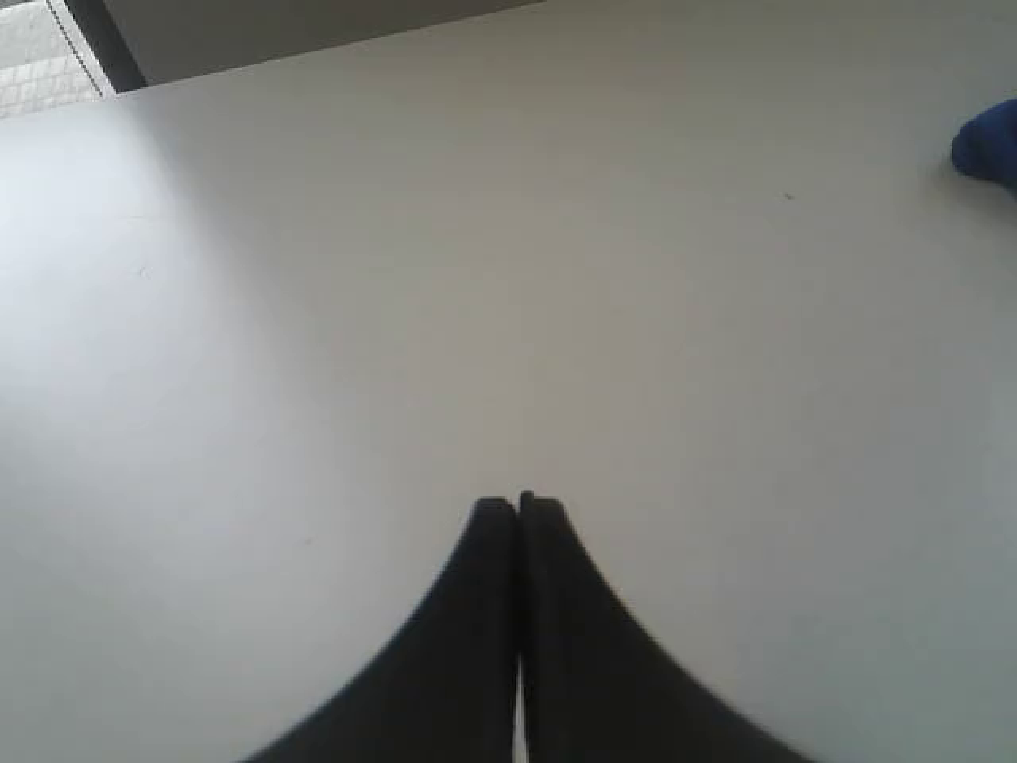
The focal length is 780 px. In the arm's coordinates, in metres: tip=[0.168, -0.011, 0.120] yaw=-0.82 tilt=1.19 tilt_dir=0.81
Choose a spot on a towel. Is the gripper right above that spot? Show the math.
Towel: at (990, 147)
Going straight down, the gripper lands: below the image
Offset right in the image ≈ 0.199 m
Offset up in the image ≈ 0.249 m
Image right, in the arm's axes = (cos(yaw), sin(yaw)) = (cos(-0.82), sin(-0.82)) = (0.682, -0.731)
Image up, in the arm's axes = (-sin(yaw), cos(yaw)) = (0.731, 0.682)
Move = offset right · image right + offset up · image up = 0.199 · (0.682, -0.731) + 0.249 · (0.731, 0.682) = (0.318, 0.024) m
Target = tip + move = (0.168, -0.011) + (0.318, 0.024) = (0.486, 0.013) m
Distance to move = √(0.318² + 0.024²) = 0.319 m
Lined up (within 0.02 m)? 0.319 ≥ 0.02, so no
